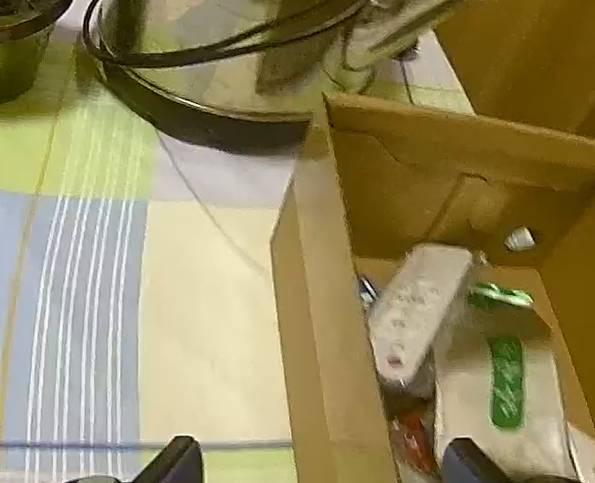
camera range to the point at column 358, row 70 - 47.1 centimetres
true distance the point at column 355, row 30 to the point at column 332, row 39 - 1.6 centimetres
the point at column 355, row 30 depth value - 43.0 centimetres
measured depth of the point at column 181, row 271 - 41.2 centimetres
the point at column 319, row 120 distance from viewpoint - 34.3 centimetres
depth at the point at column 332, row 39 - 43.1 centimetres
